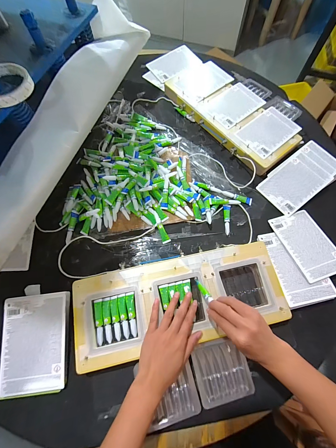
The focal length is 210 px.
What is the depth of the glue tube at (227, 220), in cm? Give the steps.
Edge pixels: (226, 205), (226, 236)
Real size: about 7.9 cm
Apparent size = 236 - 205 = 31 px
Depth = focal length * real size / apparent size = 210 * 7.9 / 31 = 53.5 cm
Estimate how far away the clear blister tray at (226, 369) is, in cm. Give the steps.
Edge pixels: (212, 341), (228, 403)
Real size: about 12.4 cm
Apparent size = sqrt((228 - 212)^2 + (403 - 341)^2) = 64 px
Depth = focal length * real size / apparent size = 210 * 12.4 / 64 = 40.7 cm
